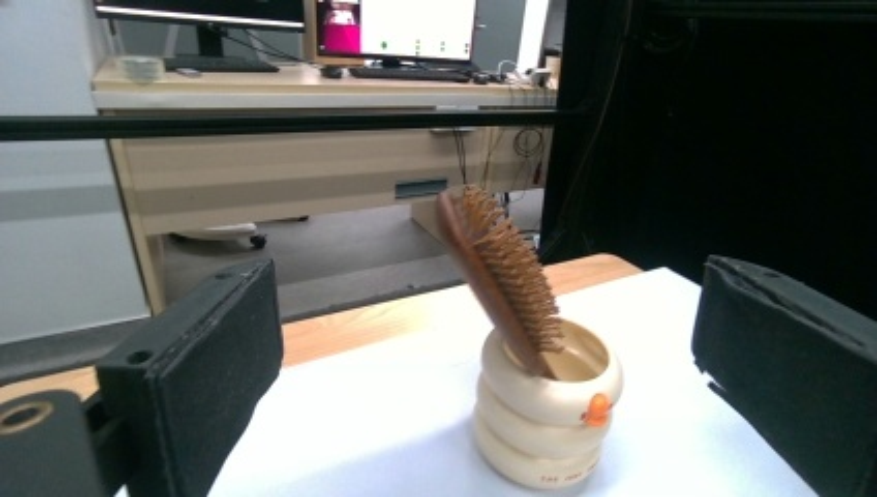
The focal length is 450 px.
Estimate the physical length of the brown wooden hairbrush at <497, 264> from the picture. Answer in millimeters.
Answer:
My estimate is 116 mm.
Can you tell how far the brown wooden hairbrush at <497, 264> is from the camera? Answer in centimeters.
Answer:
25.1 cm.
